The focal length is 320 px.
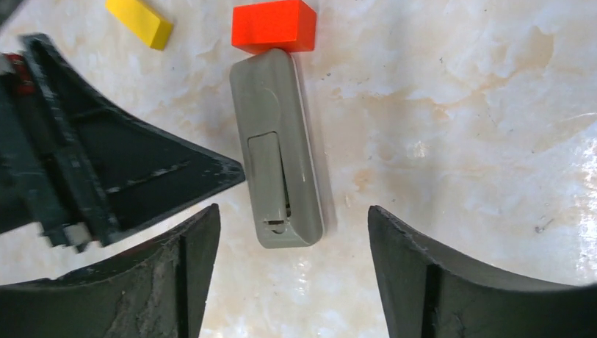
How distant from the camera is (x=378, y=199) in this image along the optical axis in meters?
0.199

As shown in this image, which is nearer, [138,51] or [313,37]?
[313,37]

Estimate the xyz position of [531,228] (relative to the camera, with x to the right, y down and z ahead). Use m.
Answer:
(0.121, 0.031, 0.162)

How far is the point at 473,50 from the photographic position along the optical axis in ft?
0.557

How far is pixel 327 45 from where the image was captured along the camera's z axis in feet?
0.682

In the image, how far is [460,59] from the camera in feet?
0.567

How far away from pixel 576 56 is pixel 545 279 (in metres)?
0.112

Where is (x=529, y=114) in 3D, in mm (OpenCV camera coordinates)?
(119, -28, 160)

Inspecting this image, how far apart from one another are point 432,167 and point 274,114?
103 millimetres

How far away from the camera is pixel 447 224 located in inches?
7.14

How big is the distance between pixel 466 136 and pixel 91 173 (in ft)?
0.632

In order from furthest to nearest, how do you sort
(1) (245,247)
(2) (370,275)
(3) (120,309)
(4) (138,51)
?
(4) (138,51) → (1) (245,247) → (2) (370,275) → (3) (120,309)

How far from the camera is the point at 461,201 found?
0.177 m

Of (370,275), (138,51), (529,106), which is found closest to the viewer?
(529,106)

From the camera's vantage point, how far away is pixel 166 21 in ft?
0.865

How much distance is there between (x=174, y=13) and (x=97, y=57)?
115mm

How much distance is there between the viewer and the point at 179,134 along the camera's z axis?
276mm

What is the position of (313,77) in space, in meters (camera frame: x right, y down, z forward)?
(0.010, -0.062, 0.214)

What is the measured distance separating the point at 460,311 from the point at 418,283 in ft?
0.072

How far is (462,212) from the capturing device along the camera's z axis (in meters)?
0.177

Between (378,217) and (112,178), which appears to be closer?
(378,217)

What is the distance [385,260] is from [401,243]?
0.069 ft

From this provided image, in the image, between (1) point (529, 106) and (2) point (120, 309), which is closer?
(2) point (120, 309)
